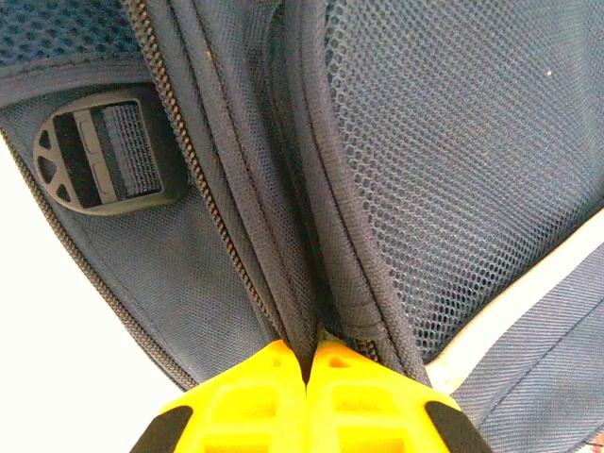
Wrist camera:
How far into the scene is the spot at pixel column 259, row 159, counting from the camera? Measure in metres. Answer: 0.079 metres
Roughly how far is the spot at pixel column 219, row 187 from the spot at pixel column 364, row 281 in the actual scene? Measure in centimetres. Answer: 3.8 centimetres
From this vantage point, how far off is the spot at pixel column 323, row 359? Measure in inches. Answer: 3.2 inches
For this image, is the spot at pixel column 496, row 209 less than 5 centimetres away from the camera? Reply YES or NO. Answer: NO
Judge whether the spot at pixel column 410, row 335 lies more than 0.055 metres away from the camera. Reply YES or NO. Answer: YES
